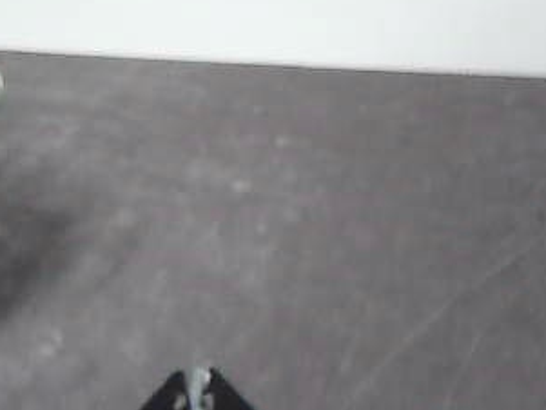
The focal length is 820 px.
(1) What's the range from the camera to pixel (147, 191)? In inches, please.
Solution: 21.1
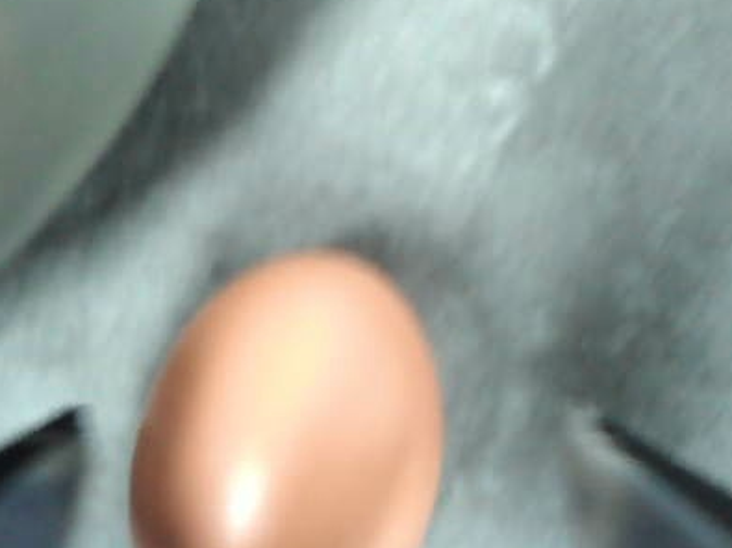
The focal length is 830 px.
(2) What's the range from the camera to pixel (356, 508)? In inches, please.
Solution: 4.1
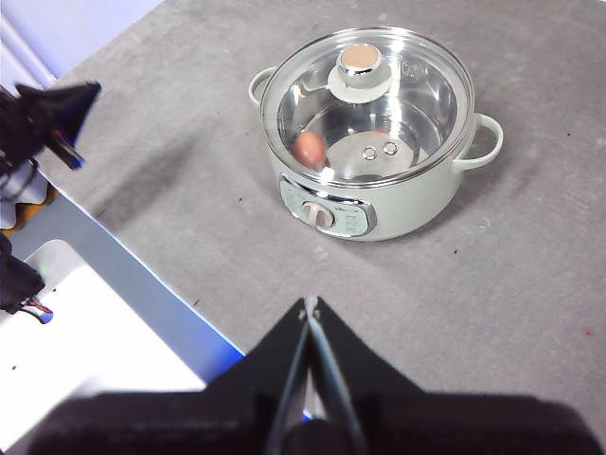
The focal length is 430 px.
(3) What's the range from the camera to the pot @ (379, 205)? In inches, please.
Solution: 17.7
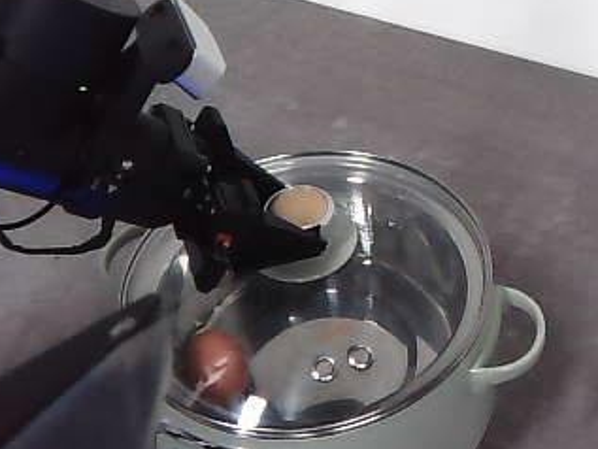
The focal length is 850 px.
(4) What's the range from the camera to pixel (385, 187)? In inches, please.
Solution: 23.9
